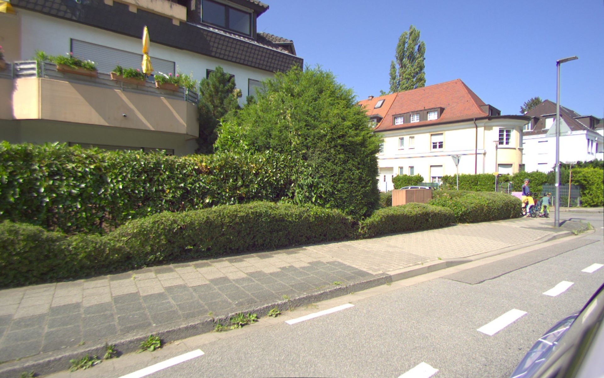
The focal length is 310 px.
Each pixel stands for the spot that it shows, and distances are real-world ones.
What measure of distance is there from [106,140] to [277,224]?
20.8 feet

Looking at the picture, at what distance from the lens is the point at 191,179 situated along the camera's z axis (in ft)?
20.4

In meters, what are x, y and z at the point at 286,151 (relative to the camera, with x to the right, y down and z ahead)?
(-0.27, -0.79, 7.48)

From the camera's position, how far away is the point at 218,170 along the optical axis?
654 centimetres

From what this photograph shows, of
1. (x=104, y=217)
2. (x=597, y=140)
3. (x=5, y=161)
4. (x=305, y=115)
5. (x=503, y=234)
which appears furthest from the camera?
(x=597, y=140)

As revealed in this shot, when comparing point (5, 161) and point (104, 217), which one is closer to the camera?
point (5, 161)

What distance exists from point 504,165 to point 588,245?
22887 mm

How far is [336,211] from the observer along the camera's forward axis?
289 inches

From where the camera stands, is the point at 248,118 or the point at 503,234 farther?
the point at 503,234

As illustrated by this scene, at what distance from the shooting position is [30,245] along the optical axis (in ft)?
14.2

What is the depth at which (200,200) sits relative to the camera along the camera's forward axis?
20.8ft

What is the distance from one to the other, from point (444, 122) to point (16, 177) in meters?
32.1

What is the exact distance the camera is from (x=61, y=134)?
8676 millimetres

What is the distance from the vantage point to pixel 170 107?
8.66 metres

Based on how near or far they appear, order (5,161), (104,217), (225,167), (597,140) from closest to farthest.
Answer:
(5,161) → (104,217) → (225,167) → (597,140)

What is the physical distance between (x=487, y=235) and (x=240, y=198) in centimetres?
710

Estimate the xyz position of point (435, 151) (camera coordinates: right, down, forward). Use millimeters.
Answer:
(13713, -3280, 31200)

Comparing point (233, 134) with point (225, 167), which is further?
point (233, 134)

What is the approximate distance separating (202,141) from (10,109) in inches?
178

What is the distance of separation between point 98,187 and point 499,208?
524 inches

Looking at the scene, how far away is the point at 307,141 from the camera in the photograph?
7.62 metres

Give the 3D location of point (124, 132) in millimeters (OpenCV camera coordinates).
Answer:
(-5320, -1555, 9569)

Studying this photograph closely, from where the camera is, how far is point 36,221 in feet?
16.4
